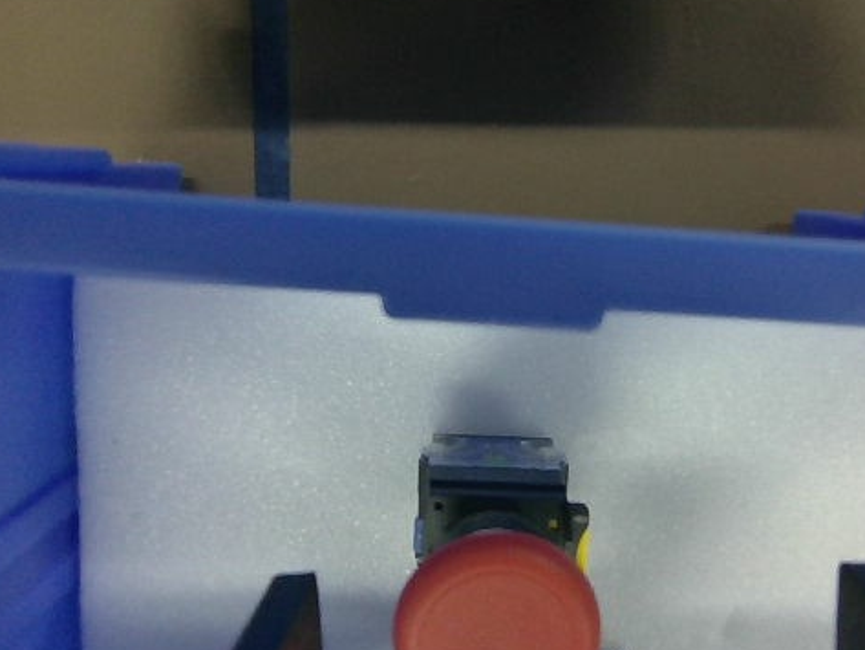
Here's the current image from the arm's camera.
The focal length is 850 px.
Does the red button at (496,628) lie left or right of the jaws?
Left, that's it.
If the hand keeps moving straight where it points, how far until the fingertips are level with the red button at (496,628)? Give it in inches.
0.3 inches in the pointing direction.
